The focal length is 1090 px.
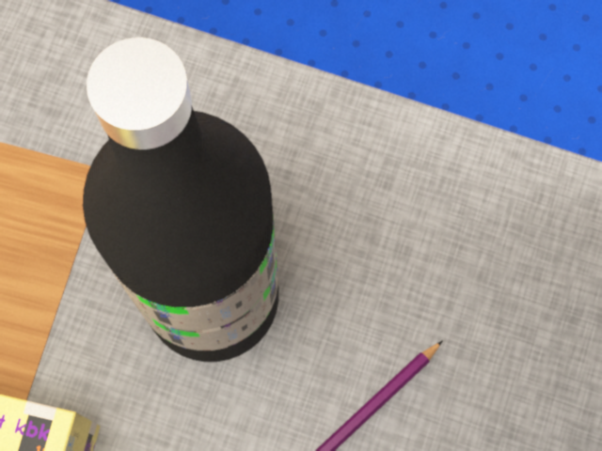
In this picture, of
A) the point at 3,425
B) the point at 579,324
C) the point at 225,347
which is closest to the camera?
the point at 3,425

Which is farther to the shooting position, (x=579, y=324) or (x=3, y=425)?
(x=579, y=324)

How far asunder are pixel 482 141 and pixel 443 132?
0.076 ft

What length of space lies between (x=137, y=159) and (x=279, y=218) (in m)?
0.28

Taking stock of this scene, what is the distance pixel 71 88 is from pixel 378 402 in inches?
10.21

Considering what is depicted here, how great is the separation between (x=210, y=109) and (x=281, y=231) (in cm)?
8.7

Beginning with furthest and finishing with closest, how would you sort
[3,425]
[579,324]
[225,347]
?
[579,324] > [225,347] > [3,425]

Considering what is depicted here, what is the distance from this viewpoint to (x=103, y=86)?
32.9 centimetres

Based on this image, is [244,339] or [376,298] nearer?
[244,339]

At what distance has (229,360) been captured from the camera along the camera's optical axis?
1.997 feet

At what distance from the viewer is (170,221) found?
39.7cm

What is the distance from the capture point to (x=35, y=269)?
0.62 metres

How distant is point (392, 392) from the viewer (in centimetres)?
59.7

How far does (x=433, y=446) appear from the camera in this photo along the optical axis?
0.60 m

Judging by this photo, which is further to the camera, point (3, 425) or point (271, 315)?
point (271, 315)

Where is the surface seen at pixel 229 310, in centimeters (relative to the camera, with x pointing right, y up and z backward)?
(-3.2, -3.8, -49.2)

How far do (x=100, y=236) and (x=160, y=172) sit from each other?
0.07 meters

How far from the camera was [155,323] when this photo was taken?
529 mm

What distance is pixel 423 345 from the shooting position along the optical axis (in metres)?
0.61

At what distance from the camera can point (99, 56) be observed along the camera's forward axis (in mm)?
331

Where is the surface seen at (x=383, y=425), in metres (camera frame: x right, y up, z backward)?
(0.045, -0.109, -0.599)

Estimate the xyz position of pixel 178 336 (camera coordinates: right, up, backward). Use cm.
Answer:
(-6.0, -5.5, -53.8)

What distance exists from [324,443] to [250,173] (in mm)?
219
